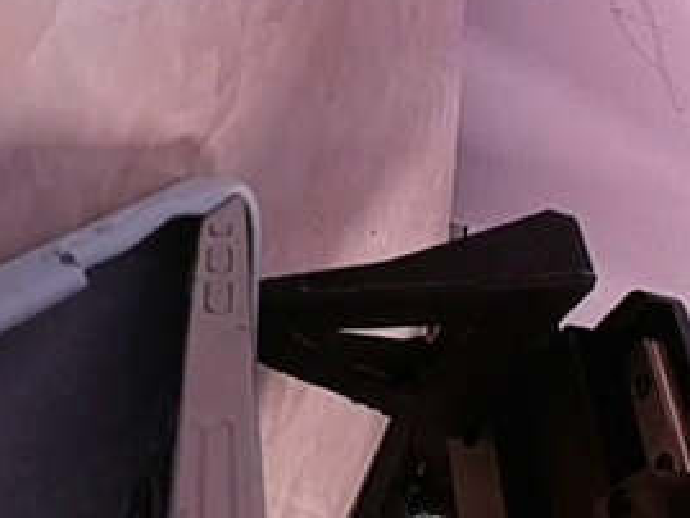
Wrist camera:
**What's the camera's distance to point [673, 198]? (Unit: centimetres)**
Approx. 61.9 centimetres

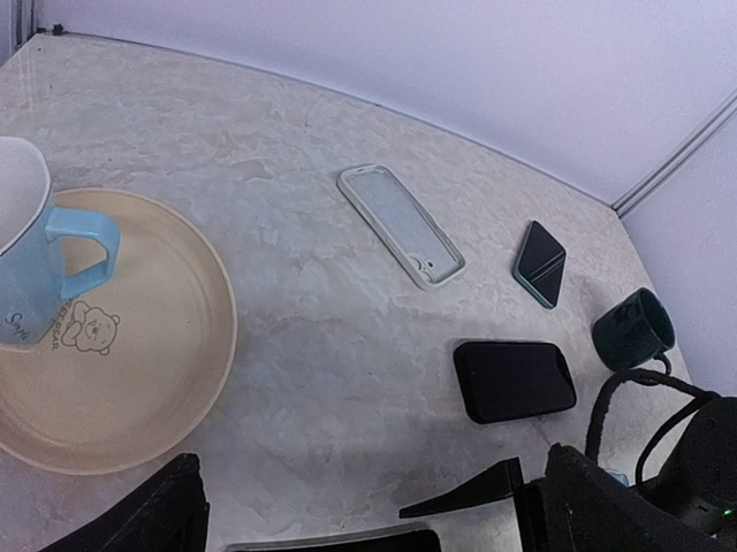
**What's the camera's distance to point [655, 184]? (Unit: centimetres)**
Approx. 76.0 centimetres

